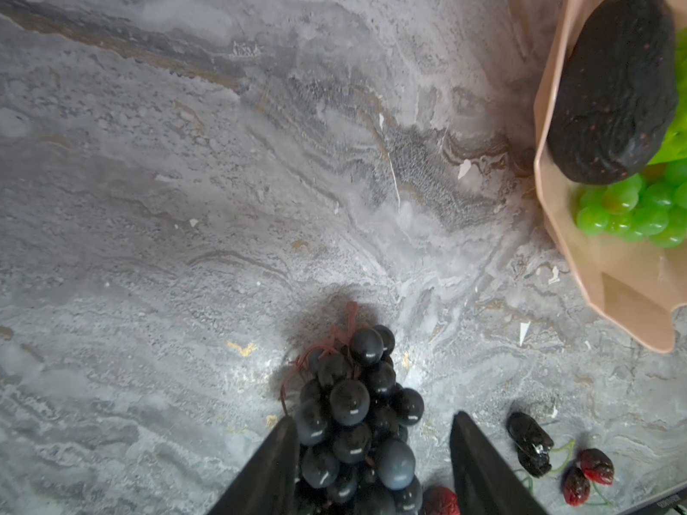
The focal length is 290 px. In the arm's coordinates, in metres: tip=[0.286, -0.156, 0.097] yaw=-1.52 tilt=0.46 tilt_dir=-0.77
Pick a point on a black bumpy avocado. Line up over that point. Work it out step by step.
Black bumpy avocado: at (615, 110)
Spot straight below the gripper: (334, 358)
Error right in the picture: about 0.142 m
Error up in the picture: about 0.115 m
Picture right, in the arm's axes = (cos(yaw), sin(yaw)) = (cos(-1.52), sin(-1.52)) = (0.051, -0.999)
Picture up, in the arm's axes = (-sin(yaw), cos(yaw)) = (0.999, 0.051)
Move = error right * picture right + error up * picture up = 0.142 * (0.051, -0.999) + 0.115 * (0.999, 0.051) = (0.122, -0.136) m
New position = tip + move = (0.286, -0.156) + (0.122, -0.136) = (0.408, -0.292) m
Distance to move = sqrt(0.122^2 + (-0.136)^2) = 0.183 m
Lined up before moving (within 0.02 m)? 0.183 >= 0.02, so no
